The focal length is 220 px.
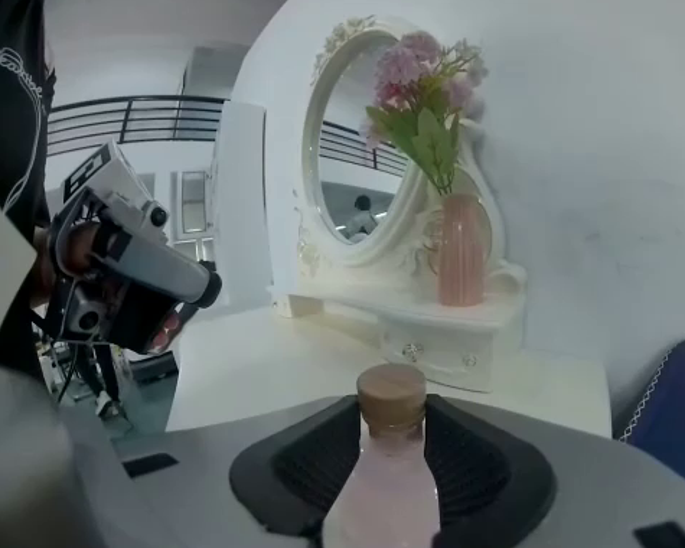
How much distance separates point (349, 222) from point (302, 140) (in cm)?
35.4

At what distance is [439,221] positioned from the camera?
311mm

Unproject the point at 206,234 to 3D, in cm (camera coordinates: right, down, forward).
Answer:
(-125.0, -36.9, 192.0)

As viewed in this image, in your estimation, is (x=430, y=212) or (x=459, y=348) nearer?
(x=459, y=348)

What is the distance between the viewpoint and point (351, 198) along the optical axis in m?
0.579

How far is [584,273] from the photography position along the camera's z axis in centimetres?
17.4

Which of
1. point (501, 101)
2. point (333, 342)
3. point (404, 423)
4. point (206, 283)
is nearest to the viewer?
point (404, 423)

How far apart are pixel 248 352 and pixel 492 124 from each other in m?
0.600

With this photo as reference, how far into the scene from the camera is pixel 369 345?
1.244ft

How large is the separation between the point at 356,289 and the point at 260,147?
3.820 ft

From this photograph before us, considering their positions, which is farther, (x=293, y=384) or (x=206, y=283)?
(x=293, y=384)

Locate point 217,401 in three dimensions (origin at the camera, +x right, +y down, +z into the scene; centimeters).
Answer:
(-17.7, 16.6, 25.8)

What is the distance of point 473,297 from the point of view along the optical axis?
216mm

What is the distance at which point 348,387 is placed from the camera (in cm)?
25.9

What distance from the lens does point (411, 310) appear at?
24.3 centimetres

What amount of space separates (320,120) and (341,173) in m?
0.240

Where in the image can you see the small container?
(385,501)

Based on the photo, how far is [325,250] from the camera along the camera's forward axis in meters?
0.630
